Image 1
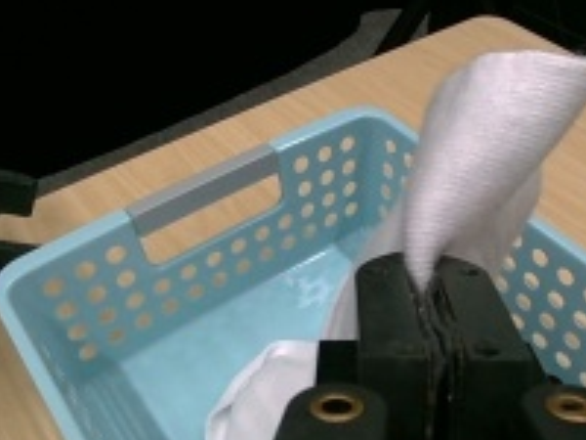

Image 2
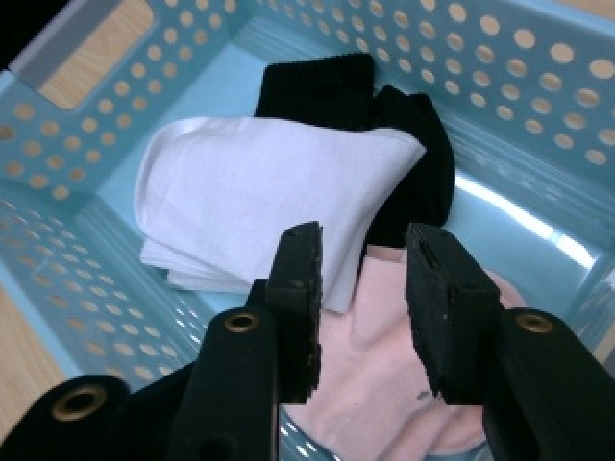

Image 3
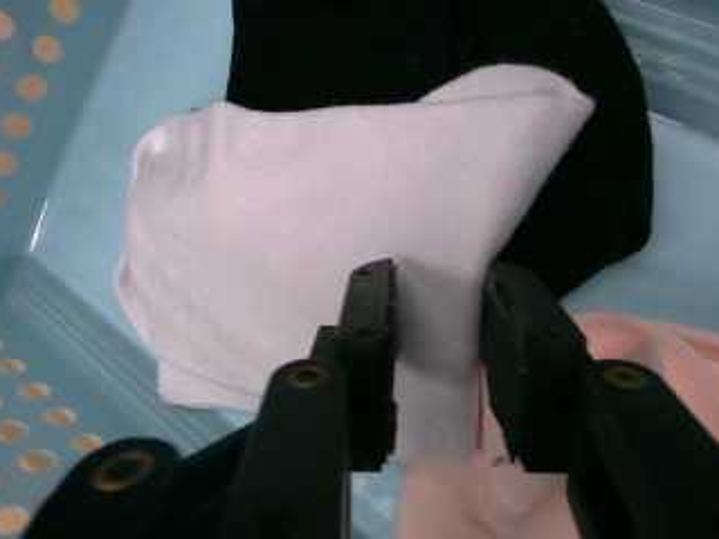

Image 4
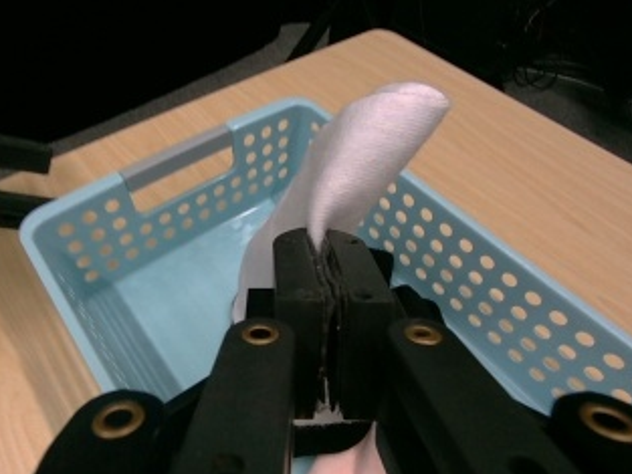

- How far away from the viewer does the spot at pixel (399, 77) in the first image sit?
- It's 20.8 inches away.
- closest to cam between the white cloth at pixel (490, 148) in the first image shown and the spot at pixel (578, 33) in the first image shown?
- Pretty sure it's the white cloth at pixel (490, 148) in the first image shown.
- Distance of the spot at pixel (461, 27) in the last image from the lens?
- I'd say 53.9 inches.
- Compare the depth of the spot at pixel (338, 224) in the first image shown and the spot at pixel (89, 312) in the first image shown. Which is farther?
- The spot at pixel (338, 224) in the first image shown.
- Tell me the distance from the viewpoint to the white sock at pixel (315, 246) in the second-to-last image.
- Around 3.9 inches.
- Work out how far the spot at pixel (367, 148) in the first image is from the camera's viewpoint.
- Estimated at 14.1 inches.
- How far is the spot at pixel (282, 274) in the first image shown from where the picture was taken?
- It's about 14.7 inches away.
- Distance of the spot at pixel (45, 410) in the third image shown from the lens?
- About 6.7 inches from the camera.
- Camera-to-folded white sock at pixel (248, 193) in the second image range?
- It's 8.0 inches away.
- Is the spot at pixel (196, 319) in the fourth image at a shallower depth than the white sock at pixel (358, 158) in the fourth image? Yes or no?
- No
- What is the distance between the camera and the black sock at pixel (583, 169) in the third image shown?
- 4.1 inches from the camera.
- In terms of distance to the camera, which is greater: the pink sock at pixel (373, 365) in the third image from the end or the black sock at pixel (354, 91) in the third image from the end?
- I think the black sock.
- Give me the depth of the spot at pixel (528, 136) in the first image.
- It's about 3.9 inches away.
